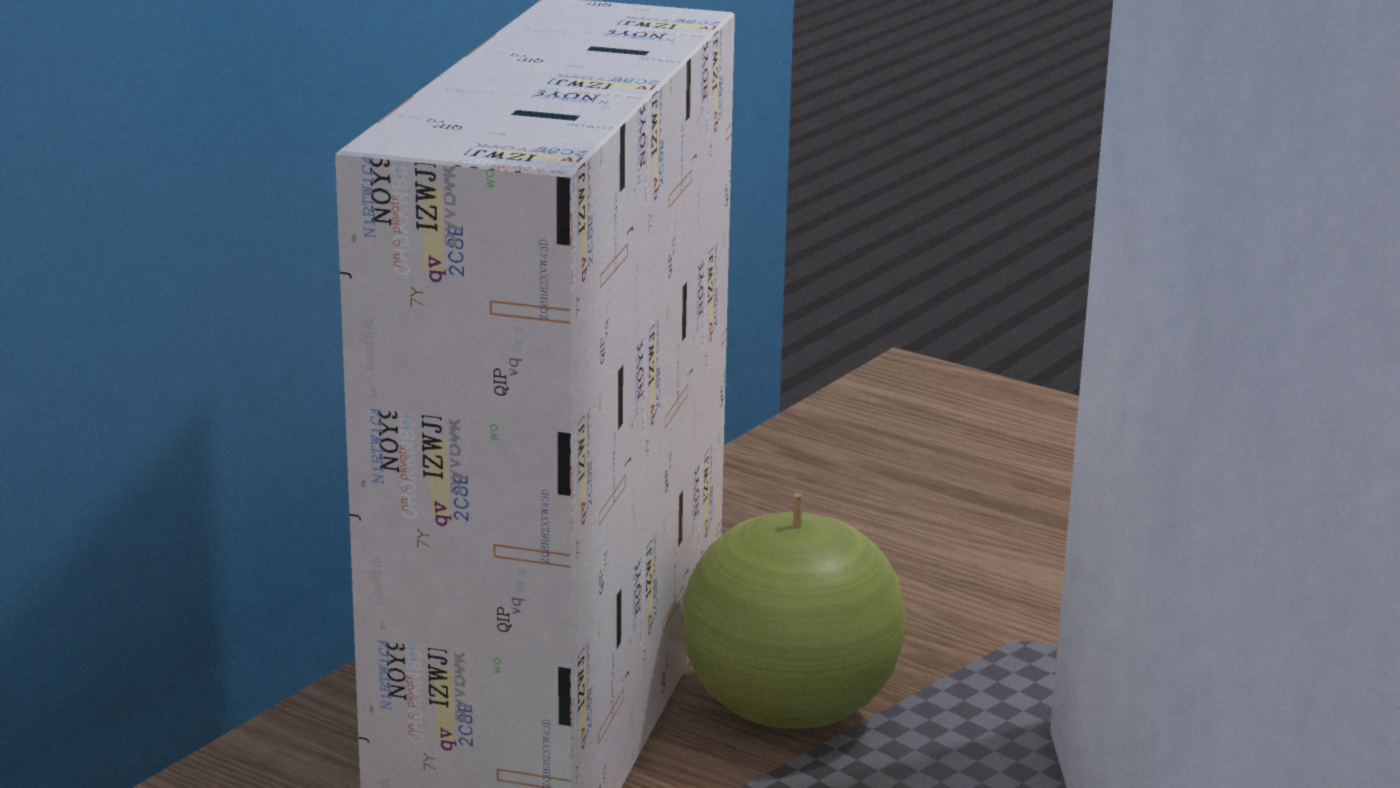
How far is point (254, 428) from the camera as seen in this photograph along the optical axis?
80.1 cm

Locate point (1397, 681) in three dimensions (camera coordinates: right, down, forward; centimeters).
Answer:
(11.4, 4.7, 40.2)

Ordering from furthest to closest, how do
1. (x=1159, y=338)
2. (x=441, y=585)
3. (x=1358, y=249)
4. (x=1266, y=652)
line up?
(x=441, y=585), (x=1159, y=338), (x=1266, y=652), (x=1358, y=249)

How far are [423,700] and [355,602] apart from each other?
0.105ft

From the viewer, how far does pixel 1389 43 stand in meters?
0.410

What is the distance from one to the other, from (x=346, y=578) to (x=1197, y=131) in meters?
0.407

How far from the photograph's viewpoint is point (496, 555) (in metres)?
0.624

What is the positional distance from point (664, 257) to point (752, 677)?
12.4 cm

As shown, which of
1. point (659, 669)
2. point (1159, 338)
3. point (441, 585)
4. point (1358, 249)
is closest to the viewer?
point (1358, 249)

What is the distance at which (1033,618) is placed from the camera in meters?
0.805

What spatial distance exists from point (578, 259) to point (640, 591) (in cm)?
13.4

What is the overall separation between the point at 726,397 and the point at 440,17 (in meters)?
0.269

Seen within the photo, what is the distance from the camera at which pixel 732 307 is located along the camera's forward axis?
1.030m

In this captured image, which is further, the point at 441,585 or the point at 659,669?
the point at 659,669

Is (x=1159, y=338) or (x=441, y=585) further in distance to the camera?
(x=441, y=585)

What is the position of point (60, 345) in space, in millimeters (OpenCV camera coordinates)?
(-187, -14, 722)

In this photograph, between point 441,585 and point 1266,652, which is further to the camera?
point 441,585

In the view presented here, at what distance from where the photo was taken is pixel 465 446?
2.015 ft

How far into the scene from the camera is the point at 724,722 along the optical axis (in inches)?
29.13

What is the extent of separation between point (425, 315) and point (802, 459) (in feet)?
1.096

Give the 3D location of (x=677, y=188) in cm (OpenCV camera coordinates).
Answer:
(-0.6, -5.7, 68.3)

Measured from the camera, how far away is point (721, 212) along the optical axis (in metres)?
0.739

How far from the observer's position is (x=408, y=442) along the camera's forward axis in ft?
2.028
